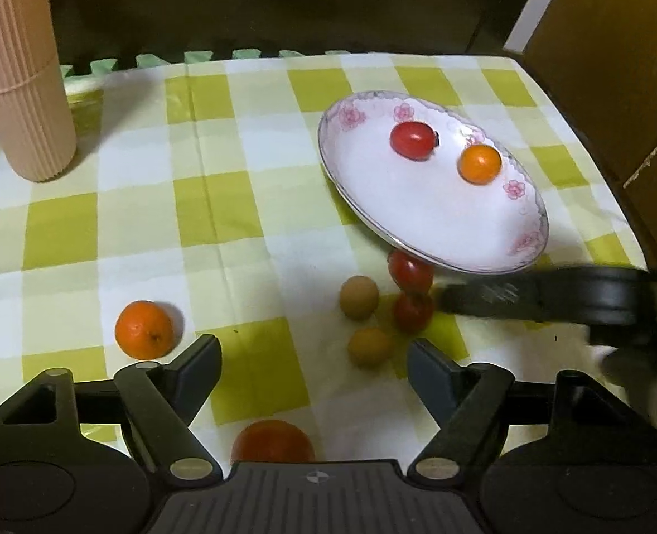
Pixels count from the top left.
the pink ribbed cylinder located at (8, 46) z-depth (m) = 0.148
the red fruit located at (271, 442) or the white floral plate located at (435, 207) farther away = white floral plate
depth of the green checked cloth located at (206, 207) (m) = 0.271
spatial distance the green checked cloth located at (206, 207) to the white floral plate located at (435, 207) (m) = 0.167
